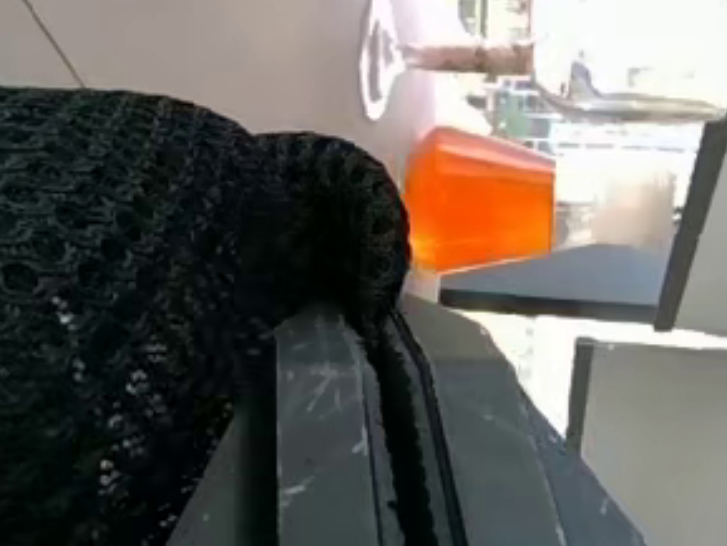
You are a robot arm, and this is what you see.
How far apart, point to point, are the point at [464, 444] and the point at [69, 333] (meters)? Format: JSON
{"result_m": 0.032}
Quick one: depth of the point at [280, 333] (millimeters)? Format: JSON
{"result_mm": 89}
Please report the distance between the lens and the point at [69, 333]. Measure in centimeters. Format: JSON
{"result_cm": 7.7}
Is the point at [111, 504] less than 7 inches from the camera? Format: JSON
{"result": true}
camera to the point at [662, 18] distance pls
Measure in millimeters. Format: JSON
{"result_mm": 493}
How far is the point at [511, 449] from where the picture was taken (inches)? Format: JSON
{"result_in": 2.8}
